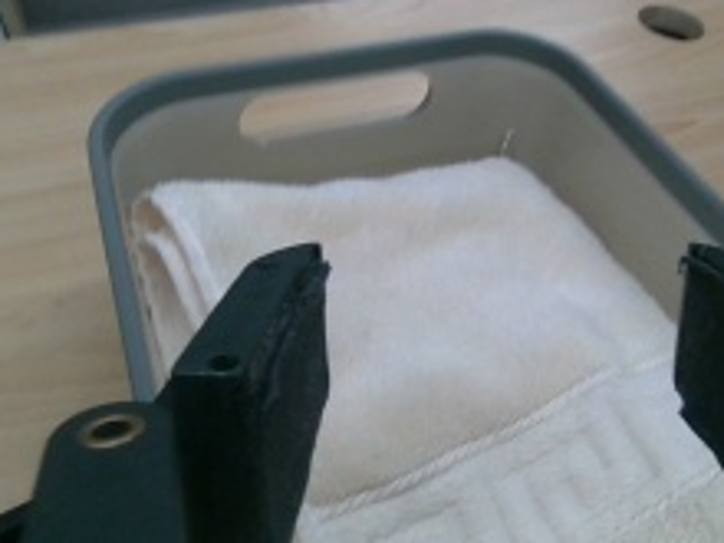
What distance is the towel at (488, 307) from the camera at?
23.9 cm
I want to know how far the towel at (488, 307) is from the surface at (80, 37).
33.0 cm
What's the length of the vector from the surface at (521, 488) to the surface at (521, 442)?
1.3 cm
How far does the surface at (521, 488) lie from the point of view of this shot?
20.7 cm
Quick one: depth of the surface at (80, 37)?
44.2 cm
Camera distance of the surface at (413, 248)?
25.6 cm
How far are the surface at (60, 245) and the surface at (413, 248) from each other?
16.9 cm
